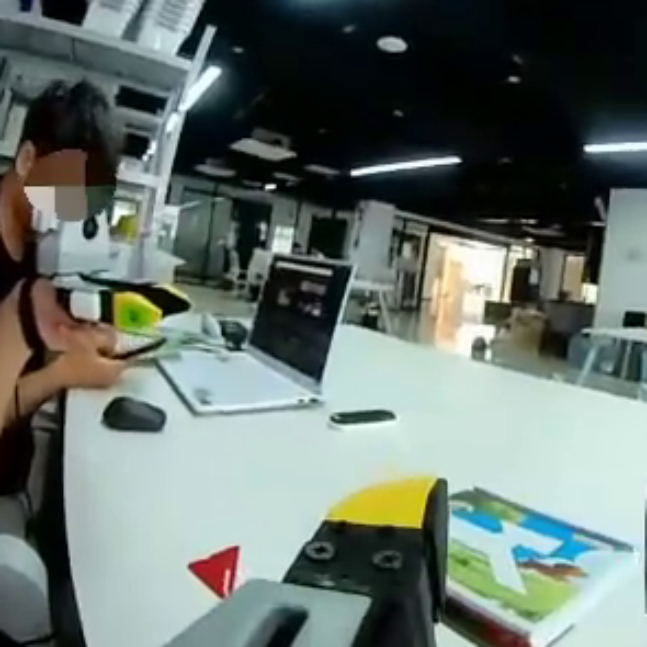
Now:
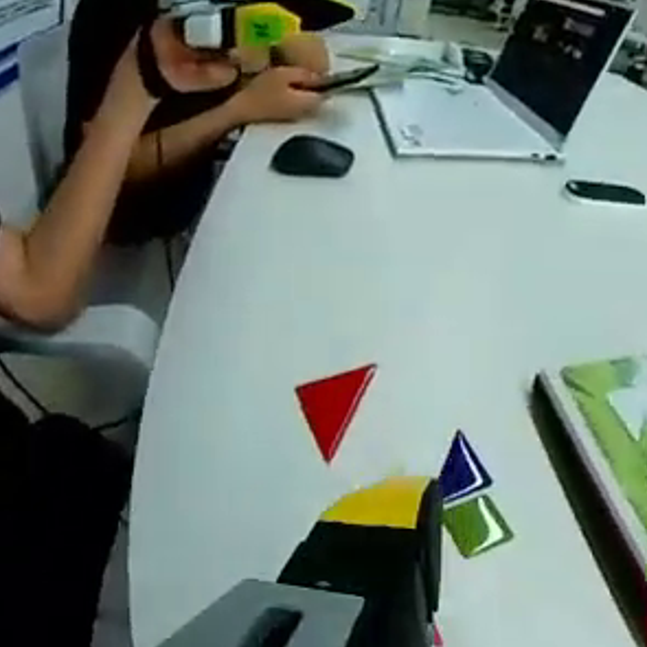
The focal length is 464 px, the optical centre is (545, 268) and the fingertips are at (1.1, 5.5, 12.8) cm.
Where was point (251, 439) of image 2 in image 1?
[168, 600]
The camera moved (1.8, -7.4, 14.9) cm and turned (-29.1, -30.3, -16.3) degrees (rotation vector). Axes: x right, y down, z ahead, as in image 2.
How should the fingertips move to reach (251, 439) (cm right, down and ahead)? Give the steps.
Same point in image 1: (168, 600)
Lens distortion: too large to triangulate
Depth ≈ 22.0 cm
Right of the camera ≈ -17.3 cm
Down from the camera ≈ 10.1 cm
Offset = (right, down, depth) - fingertips = (-17.3, 10.1, 22.0) - (1.1, 5.5, 12.8) = (-18.4, 4.6, 9.2) cm
Between the fingers? no
